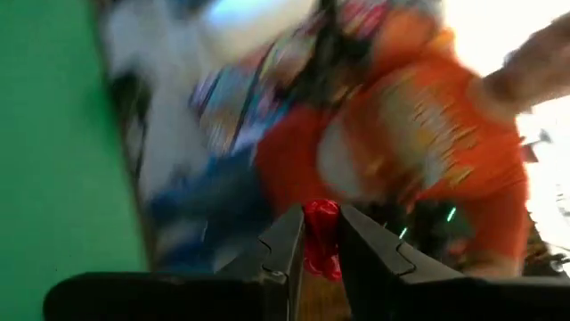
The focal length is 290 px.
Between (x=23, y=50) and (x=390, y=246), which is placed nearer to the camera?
(x=390, y=246)

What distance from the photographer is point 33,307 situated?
0.221m

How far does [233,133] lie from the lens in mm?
2110

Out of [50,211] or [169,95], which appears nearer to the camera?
[50,211]

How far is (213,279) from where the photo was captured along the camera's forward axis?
3.4 cm

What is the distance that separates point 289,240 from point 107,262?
0.959 feet

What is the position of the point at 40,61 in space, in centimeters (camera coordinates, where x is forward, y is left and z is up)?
(30.2, 26.2, 10.7)

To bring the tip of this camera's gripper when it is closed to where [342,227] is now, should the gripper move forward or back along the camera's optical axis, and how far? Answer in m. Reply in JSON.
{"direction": "back", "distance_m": 0.023}

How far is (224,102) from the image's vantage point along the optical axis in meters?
2.122

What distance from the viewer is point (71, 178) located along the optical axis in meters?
0.287

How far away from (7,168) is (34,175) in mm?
19

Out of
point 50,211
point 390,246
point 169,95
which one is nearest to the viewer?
point 390,246

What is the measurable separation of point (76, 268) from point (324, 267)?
0.262 m

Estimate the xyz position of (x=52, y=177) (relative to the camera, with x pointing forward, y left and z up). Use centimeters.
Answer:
(26.9, 22.2, -1.4)

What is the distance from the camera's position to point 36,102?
282 millimetres

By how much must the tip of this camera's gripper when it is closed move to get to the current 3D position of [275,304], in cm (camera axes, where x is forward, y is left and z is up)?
(-6.5, 1.2, -0.3)

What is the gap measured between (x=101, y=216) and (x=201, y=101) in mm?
2038

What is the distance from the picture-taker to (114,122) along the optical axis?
0.364 meters

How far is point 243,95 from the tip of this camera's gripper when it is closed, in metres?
2.071

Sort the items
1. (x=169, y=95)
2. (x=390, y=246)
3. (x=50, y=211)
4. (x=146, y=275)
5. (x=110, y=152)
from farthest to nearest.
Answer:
(x=169, y=95)
(x=110, y=152)
(x=50, y=211)
(x=390, y=246)
(x=146, y=275)

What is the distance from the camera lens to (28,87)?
0.281 meters

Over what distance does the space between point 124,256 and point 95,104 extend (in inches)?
7.29

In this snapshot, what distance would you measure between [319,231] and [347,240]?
0.077 feet

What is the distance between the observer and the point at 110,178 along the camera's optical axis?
1.077 feet

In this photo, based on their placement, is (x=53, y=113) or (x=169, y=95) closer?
(x=53, y=113)

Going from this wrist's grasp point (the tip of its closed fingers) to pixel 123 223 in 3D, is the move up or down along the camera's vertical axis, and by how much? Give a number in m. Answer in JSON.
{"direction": "down", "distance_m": 0.048}

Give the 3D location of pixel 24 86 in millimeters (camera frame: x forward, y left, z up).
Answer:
(277, 256, 75)
